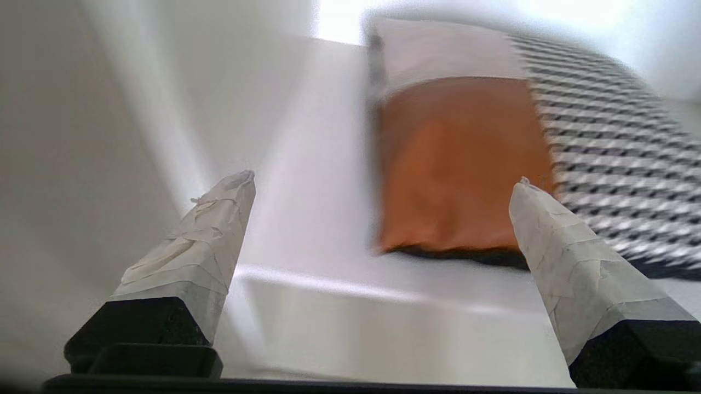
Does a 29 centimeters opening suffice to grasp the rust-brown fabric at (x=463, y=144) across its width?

yes

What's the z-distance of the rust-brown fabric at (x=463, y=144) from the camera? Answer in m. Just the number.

0.363

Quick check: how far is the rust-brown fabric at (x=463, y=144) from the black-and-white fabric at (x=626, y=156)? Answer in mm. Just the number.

187

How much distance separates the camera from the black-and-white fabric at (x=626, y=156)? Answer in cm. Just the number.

38.3

